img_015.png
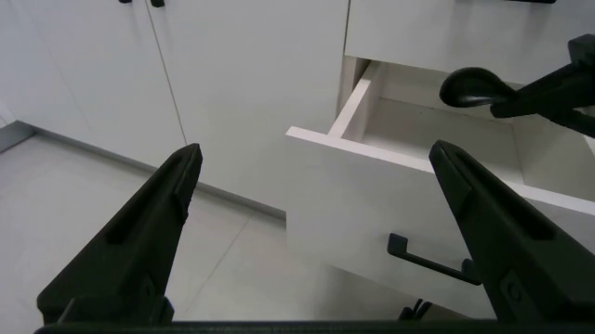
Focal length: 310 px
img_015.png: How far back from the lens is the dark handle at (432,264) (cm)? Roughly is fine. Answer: 34cm
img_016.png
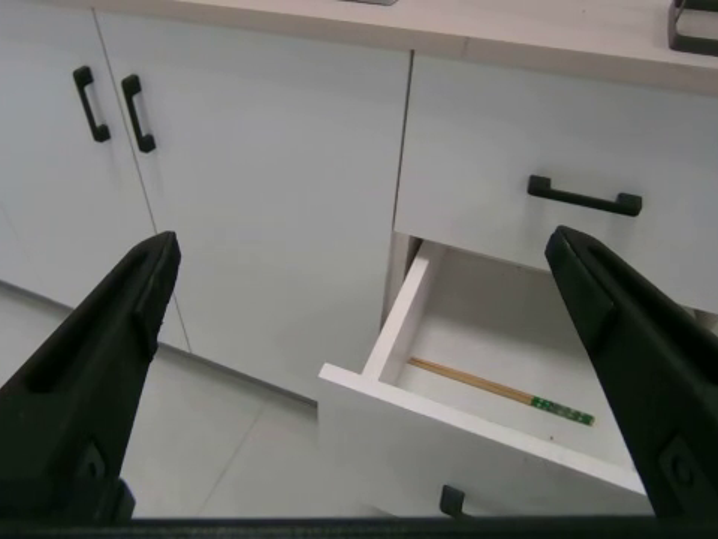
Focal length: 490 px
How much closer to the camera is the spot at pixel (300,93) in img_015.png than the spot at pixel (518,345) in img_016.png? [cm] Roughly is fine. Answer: 16cm
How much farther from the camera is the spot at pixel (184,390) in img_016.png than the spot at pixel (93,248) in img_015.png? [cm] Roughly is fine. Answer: 92cm
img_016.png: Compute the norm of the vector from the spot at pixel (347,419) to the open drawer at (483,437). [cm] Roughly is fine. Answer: 12cm
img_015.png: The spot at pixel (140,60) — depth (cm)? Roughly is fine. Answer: 67cm
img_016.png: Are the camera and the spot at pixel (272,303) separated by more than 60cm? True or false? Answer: True
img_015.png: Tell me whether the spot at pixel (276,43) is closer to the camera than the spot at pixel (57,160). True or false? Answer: True
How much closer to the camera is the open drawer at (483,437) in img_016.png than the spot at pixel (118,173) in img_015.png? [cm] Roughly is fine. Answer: 60cm
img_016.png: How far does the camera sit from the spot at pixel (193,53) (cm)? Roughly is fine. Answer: 56cm
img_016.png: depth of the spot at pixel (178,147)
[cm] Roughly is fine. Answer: 66cm
